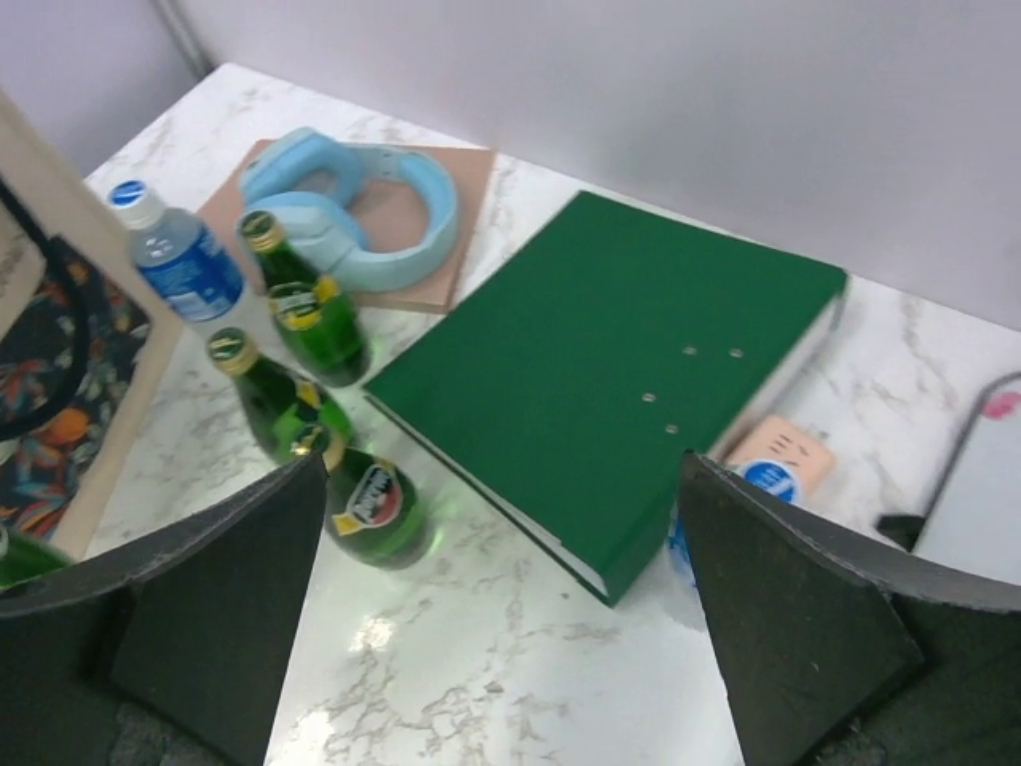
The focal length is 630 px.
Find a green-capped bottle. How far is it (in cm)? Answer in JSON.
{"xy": [313, 315], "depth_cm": 49.0}
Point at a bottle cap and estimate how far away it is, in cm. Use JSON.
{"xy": [139, 208], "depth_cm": 43.1}
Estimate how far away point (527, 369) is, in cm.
52.5
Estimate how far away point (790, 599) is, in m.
0.091
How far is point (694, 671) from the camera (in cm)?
43.4
